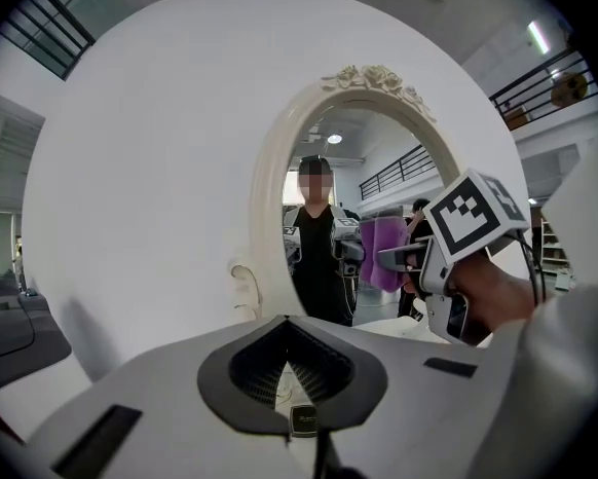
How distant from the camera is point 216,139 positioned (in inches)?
8.19

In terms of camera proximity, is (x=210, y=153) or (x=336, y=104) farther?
(x=336, y=104)

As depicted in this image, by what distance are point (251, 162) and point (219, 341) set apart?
228mm

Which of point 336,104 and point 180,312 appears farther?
point 336,104

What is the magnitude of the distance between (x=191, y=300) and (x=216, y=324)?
0.06 metres

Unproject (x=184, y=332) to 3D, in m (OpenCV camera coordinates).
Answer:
(-0.204, 0.168, 0.211)

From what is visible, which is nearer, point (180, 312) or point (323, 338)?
point (323, 338)

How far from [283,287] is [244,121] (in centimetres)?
27.3

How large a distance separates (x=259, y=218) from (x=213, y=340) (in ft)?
0.56

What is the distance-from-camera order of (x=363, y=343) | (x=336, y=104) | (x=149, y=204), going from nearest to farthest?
(x=363, y=343), (x=149, y=204), (x=336, y=104)

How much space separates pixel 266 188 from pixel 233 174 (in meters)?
0.06

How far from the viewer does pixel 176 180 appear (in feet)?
0.67

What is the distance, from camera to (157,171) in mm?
199

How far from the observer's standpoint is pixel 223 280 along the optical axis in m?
0.21

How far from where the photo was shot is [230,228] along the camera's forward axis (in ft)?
0.70

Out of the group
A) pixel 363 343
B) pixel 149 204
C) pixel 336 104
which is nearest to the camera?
pixel 363 343

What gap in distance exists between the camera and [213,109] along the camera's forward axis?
0.20m

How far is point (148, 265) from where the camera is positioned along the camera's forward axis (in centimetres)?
20.2

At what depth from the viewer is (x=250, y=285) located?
21.6 centimetres

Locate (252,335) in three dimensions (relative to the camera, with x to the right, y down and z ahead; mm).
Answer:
(-25, 54, 76)

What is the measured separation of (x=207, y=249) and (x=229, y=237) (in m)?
0.04

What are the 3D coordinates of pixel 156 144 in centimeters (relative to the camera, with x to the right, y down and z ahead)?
(-26.1, -18.1, 19.6)

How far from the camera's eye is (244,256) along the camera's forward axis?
0.21 metres
